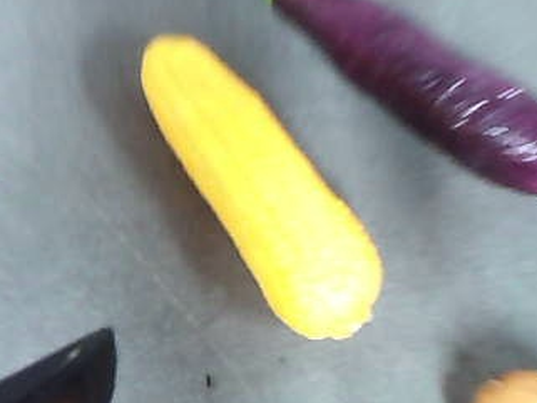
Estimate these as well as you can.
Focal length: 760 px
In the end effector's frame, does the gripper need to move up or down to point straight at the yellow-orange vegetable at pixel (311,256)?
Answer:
down
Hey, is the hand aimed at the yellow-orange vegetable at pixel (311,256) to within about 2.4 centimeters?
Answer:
no
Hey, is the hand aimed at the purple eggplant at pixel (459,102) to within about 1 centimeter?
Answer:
no
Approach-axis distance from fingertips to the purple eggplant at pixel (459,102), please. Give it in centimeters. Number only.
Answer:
18.6
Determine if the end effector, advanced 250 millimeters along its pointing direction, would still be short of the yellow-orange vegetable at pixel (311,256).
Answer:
no
